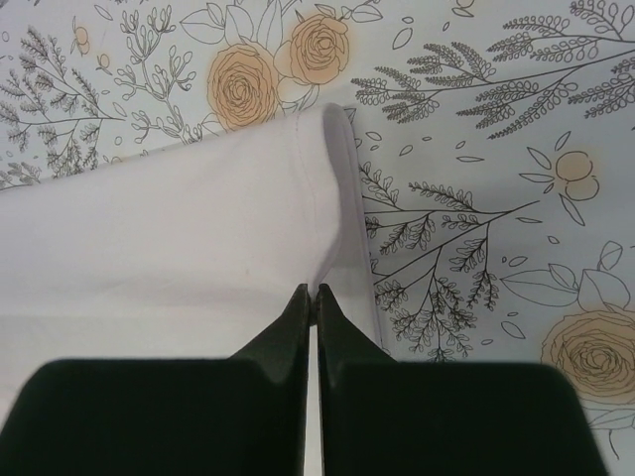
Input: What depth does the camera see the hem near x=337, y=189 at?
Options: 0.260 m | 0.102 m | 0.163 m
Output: 0.163 m
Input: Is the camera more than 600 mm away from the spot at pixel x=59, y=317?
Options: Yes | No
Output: No
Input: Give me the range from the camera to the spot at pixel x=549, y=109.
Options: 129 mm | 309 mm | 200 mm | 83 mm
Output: 129 mm
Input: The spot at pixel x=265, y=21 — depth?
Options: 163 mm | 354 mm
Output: 163 mm
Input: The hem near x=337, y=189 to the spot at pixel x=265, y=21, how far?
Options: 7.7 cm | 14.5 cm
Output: 7.7 cm
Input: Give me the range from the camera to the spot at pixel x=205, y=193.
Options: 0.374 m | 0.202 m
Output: 0.202 m
